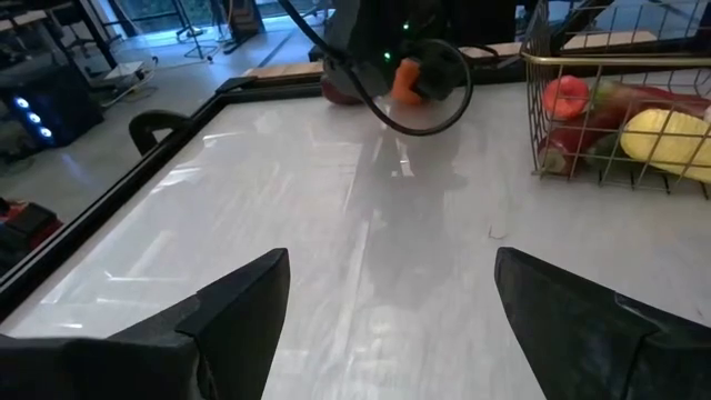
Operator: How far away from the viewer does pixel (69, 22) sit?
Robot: approx. 332cm
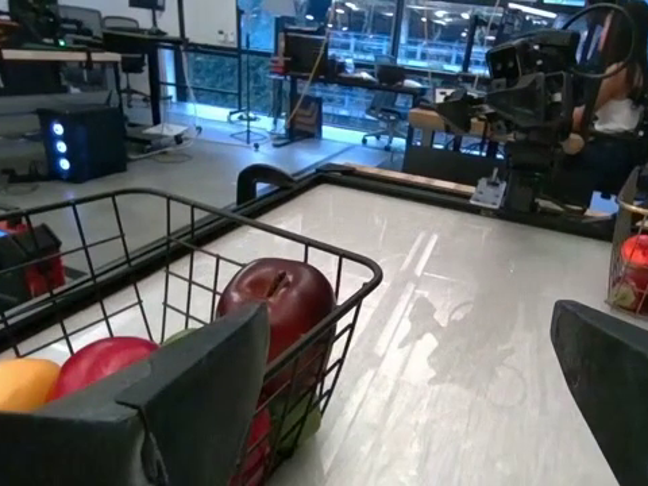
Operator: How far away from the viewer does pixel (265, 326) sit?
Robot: approx. 11cm
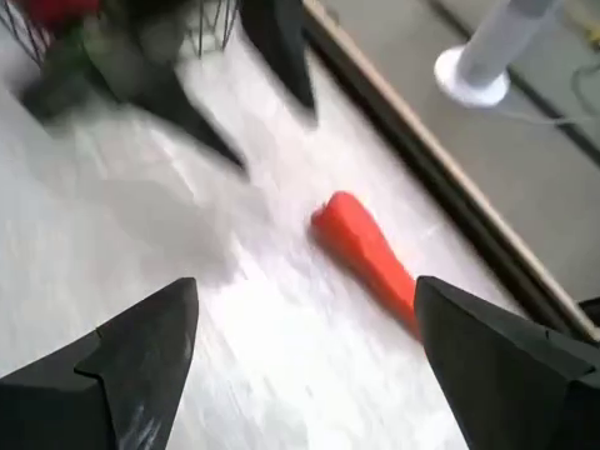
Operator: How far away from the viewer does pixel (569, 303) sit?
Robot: approx. 33cm
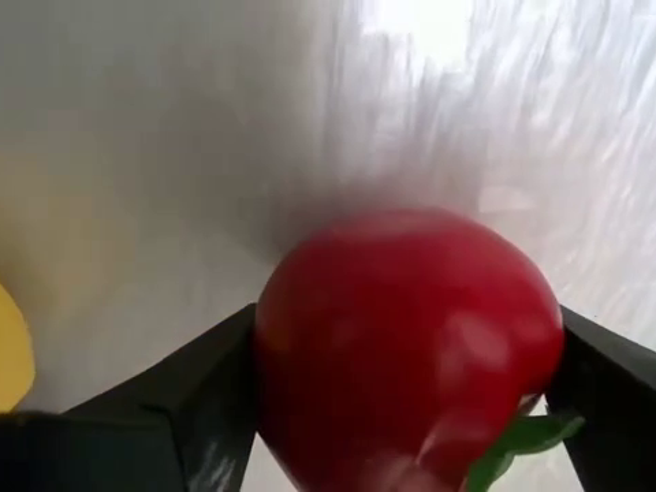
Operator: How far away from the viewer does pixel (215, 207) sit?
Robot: approx. 11cm
